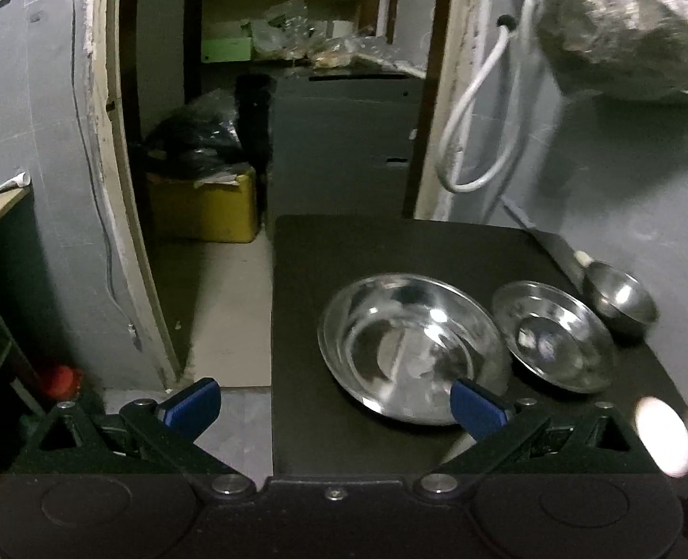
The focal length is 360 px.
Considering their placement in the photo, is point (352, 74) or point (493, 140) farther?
point (352, 74)

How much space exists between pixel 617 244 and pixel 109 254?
1017 millimetres

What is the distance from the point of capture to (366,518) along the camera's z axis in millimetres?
48

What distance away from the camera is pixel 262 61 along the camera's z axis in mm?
1477

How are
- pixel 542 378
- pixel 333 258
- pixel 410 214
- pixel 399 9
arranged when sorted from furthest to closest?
pixel 399 9
pixel 410 214
pixel 333 258
pixel 542 378

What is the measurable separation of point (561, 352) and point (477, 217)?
1.777 ft

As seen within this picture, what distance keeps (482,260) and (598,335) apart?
0.19 meters

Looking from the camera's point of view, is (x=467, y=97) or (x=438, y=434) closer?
(x=438, y=434)

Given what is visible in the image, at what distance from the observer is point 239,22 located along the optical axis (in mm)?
1377

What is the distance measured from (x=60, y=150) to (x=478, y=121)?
897mm

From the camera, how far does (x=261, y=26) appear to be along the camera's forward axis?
1396 millimetres

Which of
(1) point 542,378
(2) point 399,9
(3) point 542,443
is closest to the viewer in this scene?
(3) point 542,443

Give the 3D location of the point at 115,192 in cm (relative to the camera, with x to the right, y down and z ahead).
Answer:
(-49.6, -19.6, 64.6)

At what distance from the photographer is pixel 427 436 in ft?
0.81

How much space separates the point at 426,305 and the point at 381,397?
0.370 ft

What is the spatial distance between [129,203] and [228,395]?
2.222 feet

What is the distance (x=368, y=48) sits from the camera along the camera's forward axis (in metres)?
1.05

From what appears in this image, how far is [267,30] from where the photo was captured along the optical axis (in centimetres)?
140.4

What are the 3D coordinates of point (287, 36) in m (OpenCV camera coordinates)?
(-0.267, -1.201, 1.448)

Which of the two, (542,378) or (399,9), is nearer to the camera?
(542,378)

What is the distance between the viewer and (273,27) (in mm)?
1413

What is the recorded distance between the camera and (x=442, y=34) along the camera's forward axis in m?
0.61

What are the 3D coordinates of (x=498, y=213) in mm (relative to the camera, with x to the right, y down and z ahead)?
(348, -151, 741)
